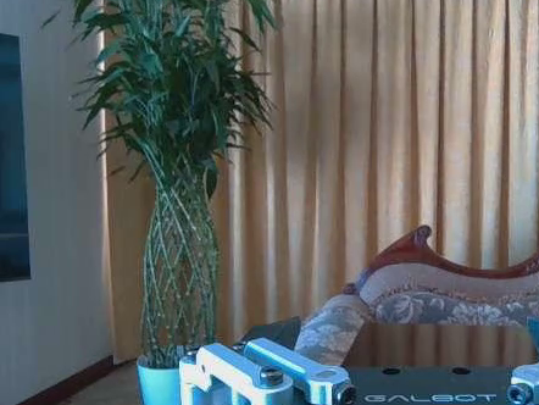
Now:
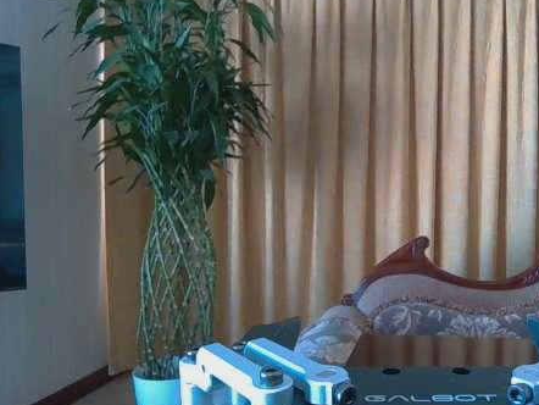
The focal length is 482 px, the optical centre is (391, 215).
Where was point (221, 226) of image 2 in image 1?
[223, 216]
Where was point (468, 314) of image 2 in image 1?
[471, 302]
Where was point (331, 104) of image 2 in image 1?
[332, 93]
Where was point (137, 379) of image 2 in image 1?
[141, 368]
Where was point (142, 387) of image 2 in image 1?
[146, 376]
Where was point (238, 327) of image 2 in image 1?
[241, 316]
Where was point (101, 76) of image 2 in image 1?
[101, 65]
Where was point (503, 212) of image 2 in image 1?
[505, 201]
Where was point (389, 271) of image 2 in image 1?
[391, 260]
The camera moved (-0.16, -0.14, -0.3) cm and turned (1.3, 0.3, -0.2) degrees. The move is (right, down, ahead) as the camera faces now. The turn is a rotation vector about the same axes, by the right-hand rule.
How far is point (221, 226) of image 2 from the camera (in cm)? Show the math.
Match in image 1: (223, 216)
Lens distortion: small
Corrected for the turn = (223, 216) rotated by (-1.3, -0.3, 0.2) degrees = (220, 226)
Shift in x = 220 - 221 = -1 px, too small to triangulate
Depth by eye ≈ 269.2 cm
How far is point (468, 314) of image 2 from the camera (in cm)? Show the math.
Match in image 1: (471, 302)
Lens distortion: small
Corrected for the turn = (471, 302) rotated by (-1.3, -0.3, 0.2) degrees = (468, 314)
Shift in x = 468 - 468 = 0 px, too small to triangulate
Depth by eye ≈ 184.9 cm
